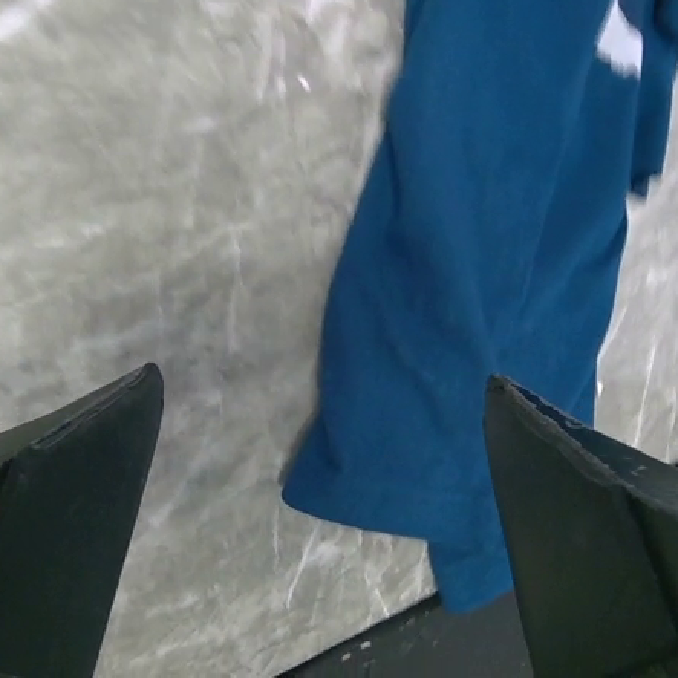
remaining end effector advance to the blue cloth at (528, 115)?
Approximately 17.6 cm
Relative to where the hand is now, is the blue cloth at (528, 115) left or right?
Right
